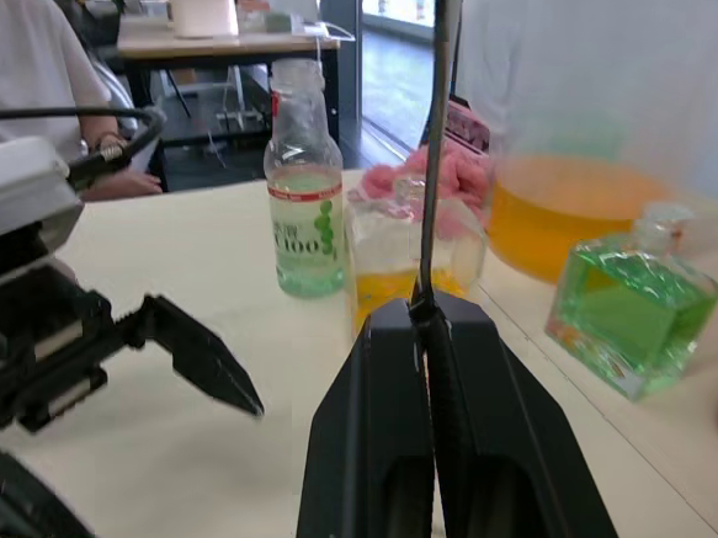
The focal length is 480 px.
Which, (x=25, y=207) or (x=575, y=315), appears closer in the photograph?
(x=25, y=207)

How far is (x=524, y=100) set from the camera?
42.9cm

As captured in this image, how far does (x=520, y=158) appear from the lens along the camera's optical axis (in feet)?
1.461

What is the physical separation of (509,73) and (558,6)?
6.7cm

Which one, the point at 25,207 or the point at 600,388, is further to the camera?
the point at 600,388

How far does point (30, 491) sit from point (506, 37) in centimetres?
44.7

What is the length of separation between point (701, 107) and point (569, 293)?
199 mm

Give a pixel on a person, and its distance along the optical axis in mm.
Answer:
(26, 69), 906 mm

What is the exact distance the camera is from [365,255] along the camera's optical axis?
1.078 ft

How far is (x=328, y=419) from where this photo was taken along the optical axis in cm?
6.8

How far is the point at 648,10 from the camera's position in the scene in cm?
34.5

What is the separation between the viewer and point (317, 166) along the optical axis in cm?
38.5

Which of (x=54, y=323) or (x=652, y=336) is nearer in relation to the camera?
(x=54, y=323)

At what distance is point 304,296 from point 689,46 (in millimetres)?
360

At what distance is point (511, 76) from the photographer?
1.418ft

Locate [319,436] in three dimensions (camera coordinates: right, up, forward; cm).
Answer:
(-0.5, -2.3, 6.6)

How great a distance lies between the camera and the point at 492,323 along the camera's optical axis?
77 mm

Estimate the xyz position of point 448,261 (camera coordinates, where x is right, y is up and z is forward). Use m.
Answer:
(0.061, 0.005, 0.328)
